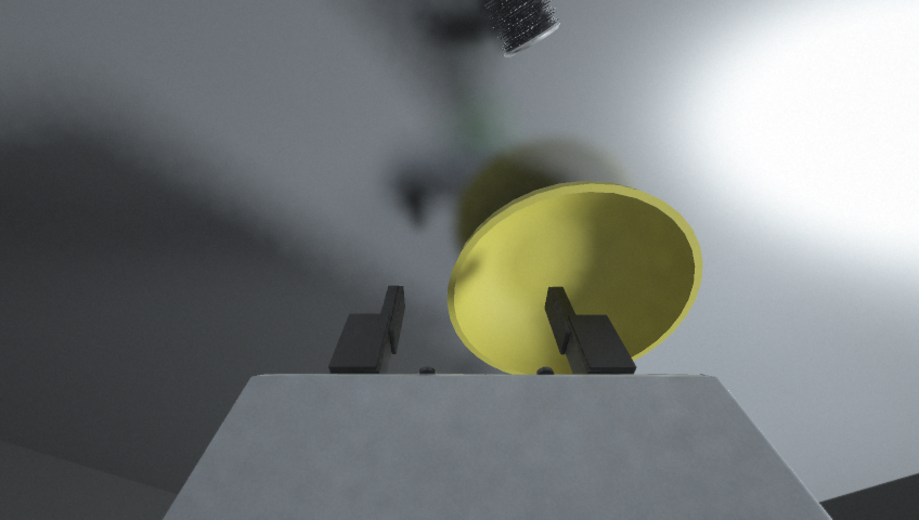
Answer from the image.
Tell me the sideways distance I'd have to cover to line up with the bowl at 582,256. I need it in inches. 2.2 inches right
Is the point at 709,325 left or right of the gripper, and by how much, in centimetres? 14.0 centimetres right
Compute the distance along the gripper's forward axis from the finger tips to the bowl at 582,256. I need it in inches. 1.1 inches
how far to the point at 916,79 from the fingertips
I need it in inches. 7.4 inches
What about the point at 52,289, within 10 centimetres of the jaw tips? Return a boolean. false
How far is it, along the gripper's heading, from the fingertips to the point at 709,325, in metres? 0.032 metres
